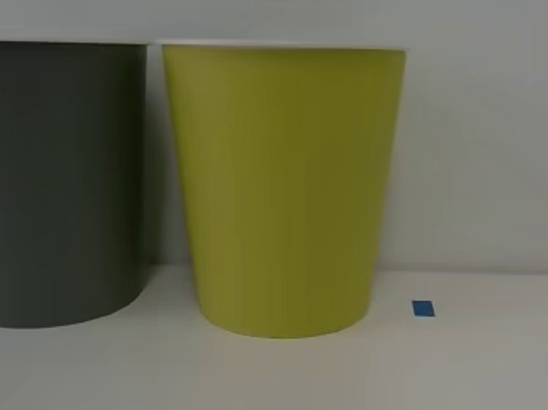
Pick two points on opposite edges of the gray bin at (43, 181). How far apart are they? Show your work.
Actual span ≈ 22.8 cm
Opposite edges: (52, 43), (52, 326)
Apparent span = 326 - 43 = 283 px
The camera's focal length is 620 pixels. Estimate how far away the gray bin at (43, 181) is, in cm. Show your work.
Depth = focal length × actual span / apparent span = 620 × 22.8 / 283 = 50.0 cm
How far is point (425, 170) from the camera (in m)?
0.648
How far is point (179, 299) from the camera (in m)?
0.587
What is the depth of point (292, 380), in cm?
45.0
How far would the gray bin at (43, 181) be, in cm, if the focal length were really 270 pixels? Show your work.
Depth = focal length × actual span / apparent span = 270 × 22.8 / 283 = 21.8 cm
